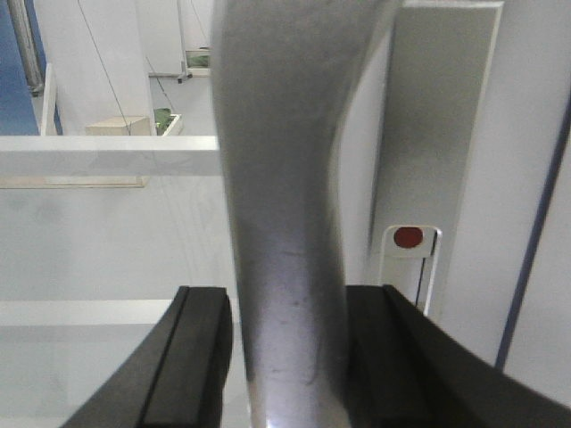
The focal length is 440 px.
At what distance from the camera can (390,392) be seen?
0.08 metres

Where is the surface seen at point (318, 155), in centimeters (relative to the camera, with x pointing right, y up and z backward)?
(0.5, 0.8, -7.3)

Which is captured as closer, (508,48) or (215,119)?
(215,119)

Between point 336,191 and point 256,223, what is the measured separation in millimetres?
16

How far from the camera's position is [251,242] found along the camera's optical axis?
85mm

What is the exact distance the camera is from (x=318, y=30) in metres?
0.06

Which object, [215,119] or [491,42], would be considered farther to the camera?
[491,42]

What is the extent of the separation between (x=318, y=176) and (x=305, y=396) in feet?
0.17

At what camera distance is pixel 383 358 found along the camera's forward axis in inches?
3.33

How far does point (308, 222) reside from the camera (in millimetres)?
81

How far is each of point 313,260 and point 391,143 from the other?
119mm

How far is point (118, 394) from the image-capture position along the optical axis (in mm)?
73

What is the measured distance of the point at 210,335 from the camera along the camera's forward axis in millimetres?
88

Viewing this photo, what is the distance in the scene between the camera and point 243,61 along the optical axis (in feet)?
0.22

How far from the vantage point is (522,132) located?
0.607 ft

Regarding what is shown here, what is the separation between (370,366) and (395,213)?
115 mm

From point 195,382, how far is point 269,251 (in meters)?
0.03

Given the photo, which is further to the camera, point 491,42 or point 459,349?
point 491,42

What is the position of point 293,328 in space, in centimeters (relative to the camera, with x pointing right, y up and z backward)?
(0.1, -2.6, -9.2)

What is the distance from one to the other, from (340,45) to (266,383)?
0.08 m

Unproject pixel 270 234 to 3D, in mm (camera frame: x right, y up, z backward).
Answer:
(-3, -6, -83)
